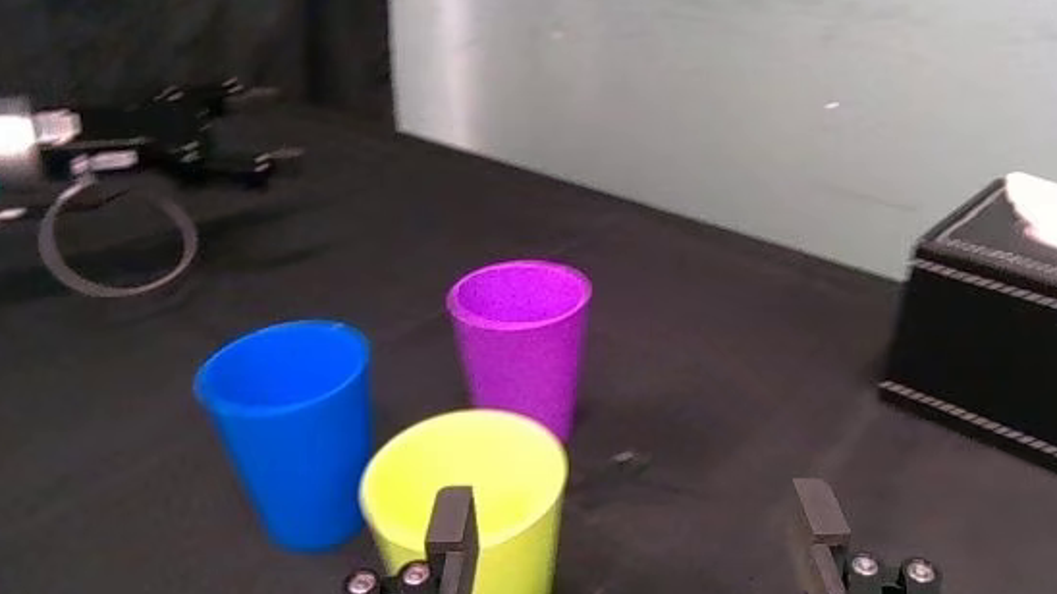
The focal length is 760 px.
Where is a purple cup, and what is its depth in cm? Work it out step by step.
Position in the image: (541, 359)
Endpoints: (456, 338), (582, 354)
Apparent size = sqrt((582 - 456)^2 + (354 - 338)^2) = 127 px
Actual size: about 5.8 cm
Depth = focal length * actual size / apparent size = 760 * 5.8 / 127 = 34.7 cm
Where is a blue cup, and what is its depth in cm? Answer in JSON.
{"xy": [282, 452], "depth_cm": 28.2}
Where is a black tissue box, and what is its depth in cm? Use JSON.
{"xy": [1050, 353], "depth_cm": 34.2}
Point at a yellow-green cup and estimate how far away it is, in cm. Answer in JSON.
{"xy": [496, 452], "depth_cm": 27.2}
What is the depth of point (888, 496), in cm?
35.0
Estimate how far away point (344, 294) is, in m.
0.521
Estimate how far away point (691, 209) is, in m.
0.964
